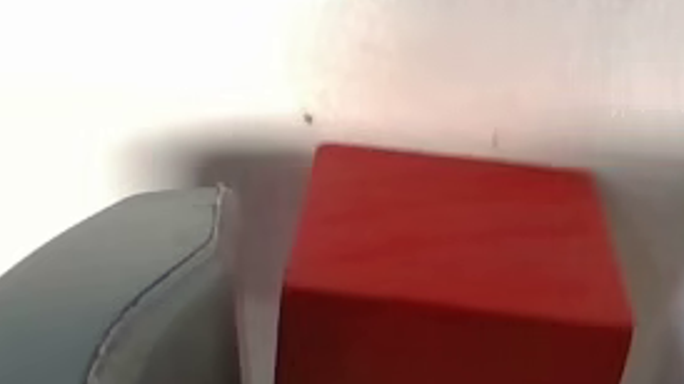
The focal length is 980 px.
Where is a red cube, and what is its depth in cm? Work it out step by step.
Location: (458, 317)
Edge pixels: (281, 326), (617, 379)
Size in the image = sqrt((617 - 281)^2 + (379 - 326)^2) = 340 px
Real size: about 3.7 cm
Distance = focal length * real size / size in the image = 980 * 3.7 / 340 = 10.7 cm
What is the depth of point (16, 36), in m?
0.143
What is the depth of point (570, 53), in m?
0.129
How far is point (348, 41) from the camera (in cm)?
13.4
